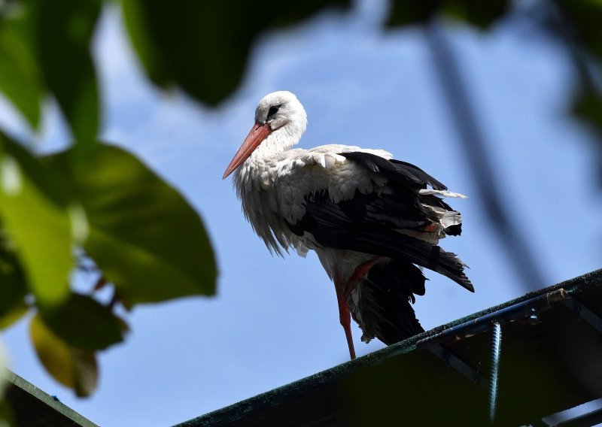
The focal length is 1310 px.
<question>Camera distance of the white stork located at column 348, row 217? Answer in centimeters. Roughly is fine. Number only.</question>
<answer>359</answer>
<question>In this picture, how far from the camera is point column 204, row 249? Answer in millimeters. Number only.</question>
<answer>1532</answer>
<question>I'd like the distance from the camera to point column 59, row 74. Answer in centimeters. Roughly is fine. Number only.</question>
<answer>147</answer>
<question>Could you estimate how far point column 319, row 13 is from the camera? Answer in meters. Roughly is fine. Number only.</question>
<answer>1.47</answer>
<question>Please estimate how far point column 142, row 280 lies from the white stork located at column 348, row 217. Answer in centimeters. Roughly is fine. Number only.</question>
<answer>207</answer>
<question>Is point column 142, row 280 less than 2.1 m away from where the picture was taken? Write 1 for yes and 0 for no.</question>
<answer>1</answer>
